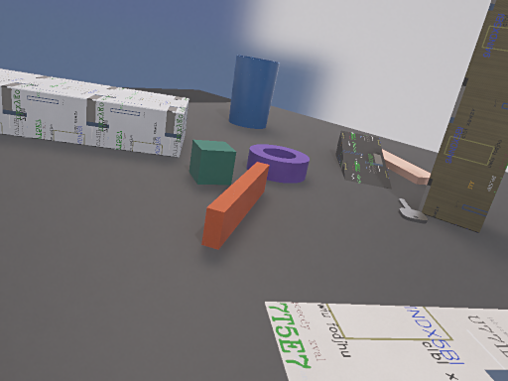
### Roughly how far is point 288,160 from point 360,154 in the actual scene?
12.5 cm

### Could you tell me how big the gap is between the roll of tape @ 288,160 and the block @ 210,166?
3.0 cm

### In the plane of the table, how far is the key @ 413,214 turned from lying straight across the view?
84°

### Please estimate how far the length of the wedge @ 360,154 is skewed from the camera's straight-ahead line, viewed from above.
3°

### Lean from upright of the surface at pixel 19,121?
0°

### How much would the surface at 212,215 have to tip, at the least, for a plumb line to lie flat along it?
1°

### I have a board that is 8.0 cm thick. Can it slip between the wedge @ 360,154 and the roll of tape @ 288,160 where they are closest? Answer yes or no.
No

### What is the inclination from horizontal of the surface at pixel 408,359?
0°

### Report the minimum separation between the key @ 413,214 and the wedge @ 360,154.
3.2 cm

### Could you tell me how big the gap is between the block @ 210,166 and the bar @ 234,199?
1.7 cm

